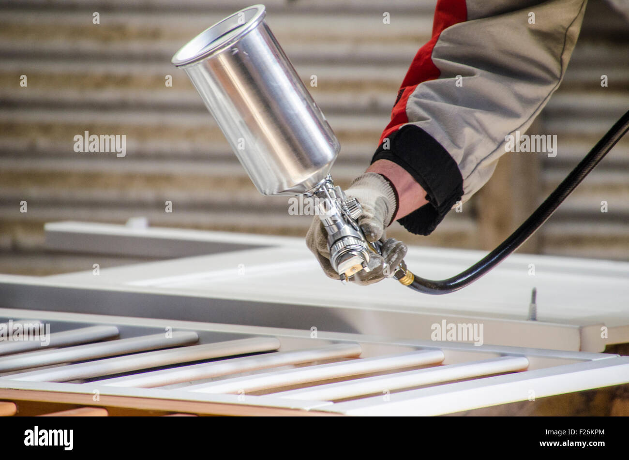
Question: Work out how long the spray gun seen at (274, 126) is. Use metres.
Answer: I make the spray gun seen at (274, 126) about 0.299 metres.

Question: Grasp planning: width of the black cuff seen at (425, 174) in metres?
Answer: It's about 0.107 metres across.

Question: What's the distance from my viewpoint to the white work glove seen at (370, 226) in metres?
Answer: It's 1.149 metres away.

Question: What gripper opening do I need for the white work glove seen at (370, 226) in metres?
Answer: About 0.107 metres, judging by the image.

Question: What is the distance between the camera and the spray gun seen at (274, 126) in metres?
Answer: Maybe 1.106 metres.

